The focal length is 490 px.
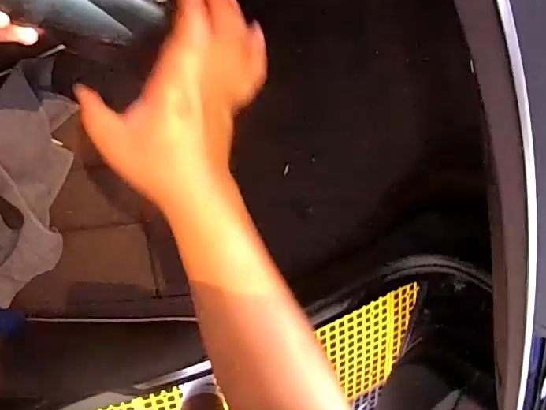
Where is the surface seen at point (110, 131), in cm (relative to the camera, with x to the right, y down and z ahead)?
(-11.2, -5.0, 31.9)

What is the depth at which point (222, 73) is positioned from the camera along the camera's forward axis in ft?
1.059

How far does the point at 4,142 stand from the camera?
0.431 m

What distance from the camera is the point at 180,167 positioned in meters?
0.318

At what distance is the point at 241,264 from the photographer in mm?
340

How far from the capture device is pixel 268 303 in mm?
348

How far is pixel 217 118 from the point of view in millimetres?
330

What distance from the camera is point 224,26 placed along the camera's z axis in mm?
308

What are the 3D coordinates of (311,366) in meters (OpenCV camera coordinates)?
(0.036, 0.122, 0.360)

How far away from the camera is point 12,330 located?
0.543 m

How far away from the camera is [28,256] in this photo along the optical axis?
49.5 cm
